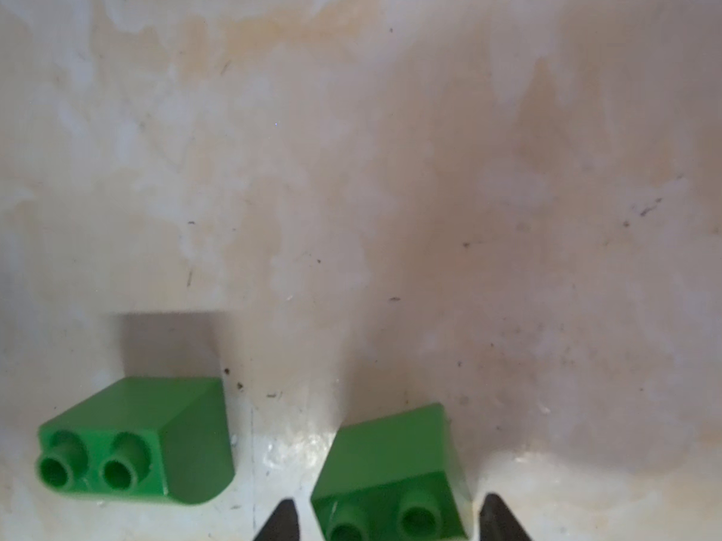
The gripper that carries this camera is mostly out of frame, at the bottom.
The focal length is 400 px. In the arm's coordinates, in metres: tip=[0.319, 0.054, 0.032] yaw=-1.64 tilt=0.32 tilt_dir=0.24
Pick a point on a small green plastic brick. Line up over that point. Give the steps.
Small green plastic brick: pixel (140, 443)
Going straight down, the gripper lands at: (384, 528)
Error right in the picture ≈ -0.055 m
Error up in the picture ≈ 0.019 m
Picture right, in the arm's axes = (cos(yaw), sin(yaw)) = (cos(-1.64), sin(-1.64)) = (-0.069, -0.998)
Picture up, in the arm's axes = (-sin(yaw), cos(yaw)) = (0.998, -0.069)
Move = error right * picture right + error up * picture up = -0.055 * (-0.069, -0.998) + 0.019 * (0.998, -0.069) = (0.023, 0.054) m
Goal = tip + move = (0.319, 0.054) + (0.023, 0.054) = (0.342, 0.108) m
Distance to move = sqrt(0.023^2 + 0.054^2) = 0.059 m
Already lined up (within 0.02 m)? 0.059 >= 0.02, so no
